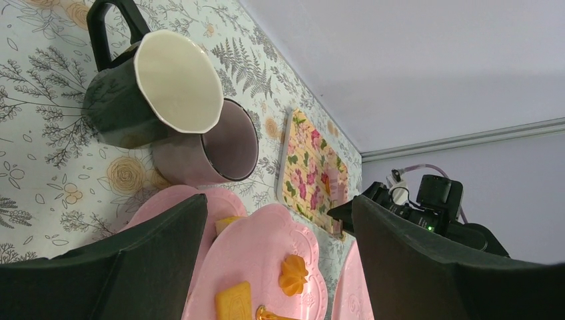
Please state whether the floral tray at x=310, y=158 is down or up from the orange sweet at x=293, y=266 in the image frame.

Up

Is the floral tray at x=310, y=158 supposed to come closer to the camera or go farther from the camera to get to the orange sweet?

Closer

